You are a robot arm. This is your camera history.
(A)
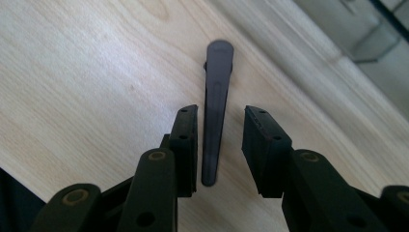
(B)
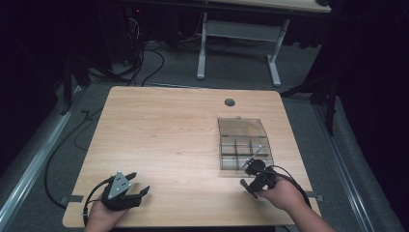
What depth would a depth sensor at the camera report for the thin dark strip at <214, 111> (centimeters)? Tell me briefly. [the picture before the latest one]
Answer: Looks like 10.8 centimeters.
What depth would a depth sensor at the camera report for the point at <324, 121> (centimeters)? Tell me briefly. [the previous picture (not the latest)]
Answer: 11.0 centimeters, roughly.
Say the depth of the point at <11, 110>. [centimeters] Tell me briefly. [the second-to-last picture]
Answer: 12.1 centimeters.
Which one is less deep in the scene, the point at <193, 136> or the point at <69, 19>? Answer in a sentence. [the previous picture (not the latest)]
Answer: The nearer one is the point at <193, 136>.
